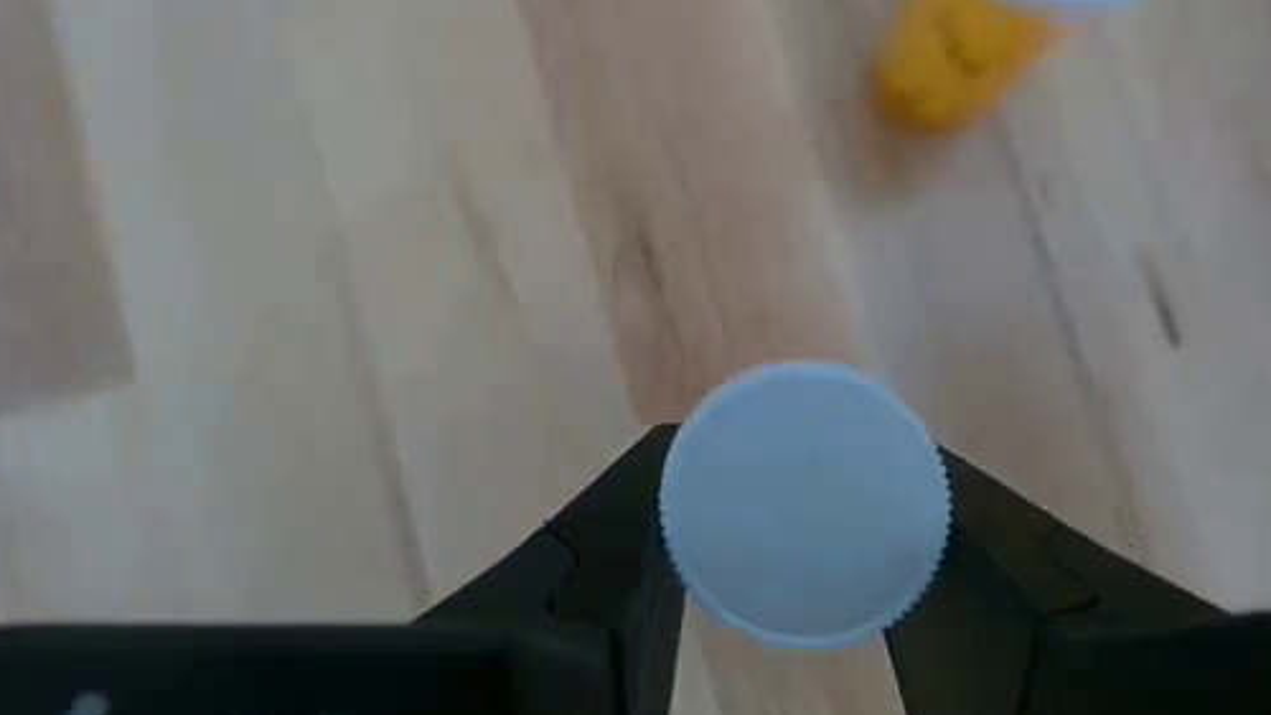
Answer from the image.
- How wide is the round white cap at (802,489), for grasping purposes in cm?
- 2.7 cm
